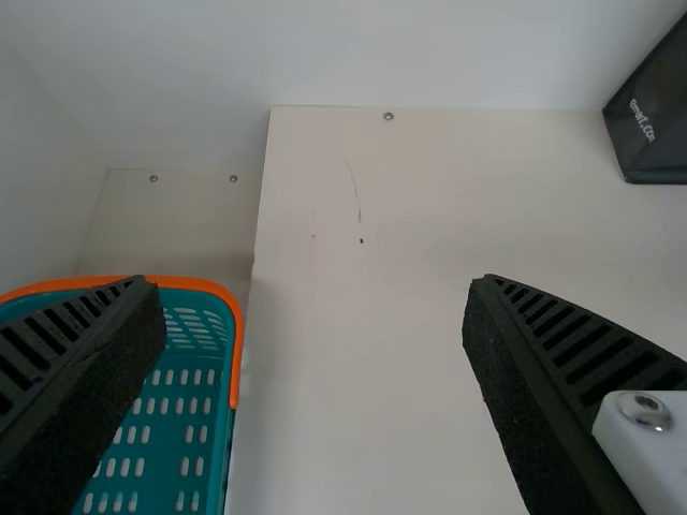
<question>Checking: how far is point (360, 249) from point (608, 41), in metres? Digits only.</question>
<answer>0.401</answer>
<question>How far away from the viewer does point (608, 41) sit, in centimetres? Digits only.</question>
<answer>51.2</answer>
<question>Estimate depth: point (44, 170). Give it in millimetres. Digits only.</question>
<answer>585</answer>
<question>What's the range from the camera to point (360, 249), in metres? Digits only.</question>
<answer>0.501</answer>
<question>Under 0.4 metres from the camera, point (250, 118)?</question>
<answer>no</answer>
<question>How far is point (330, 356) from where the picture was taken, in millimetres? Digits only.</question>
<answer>443</answer>
